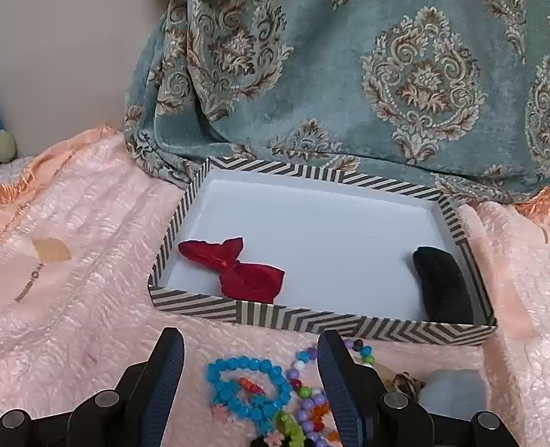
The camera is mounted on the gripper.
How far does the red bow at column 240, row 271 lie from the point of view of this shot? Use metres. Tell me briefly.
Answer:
Measured from the camera, the red bow at column 240, row 271 is 0.297 m away.
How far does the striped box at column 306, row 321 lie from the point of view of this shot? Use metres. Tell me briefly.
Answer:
Measured from the camera, the striped box at column 306, row 321 is 0.261 m away.
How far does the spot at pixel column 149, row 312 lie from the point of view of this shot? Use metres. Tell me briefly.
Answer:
Measured from the camera, the spot at pixel column 149, row 312 is 0.276 m away.
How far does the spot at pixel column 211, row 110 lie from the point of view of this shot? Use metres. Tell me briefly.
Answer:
Measured from the camera, the spot at pixel column 211, row 110 is 0.471 m away.
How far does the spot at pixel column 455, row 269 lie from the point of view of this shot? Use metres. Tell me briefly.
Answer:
Measured from the camera, the spot at pixel column 455, row 269 is 0.303 m away.
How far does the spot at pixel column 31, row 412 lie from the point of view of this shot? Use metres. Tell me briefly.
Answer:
Measured from the camera, the spot at pixel column 31, row 412 is 0.170 m away.
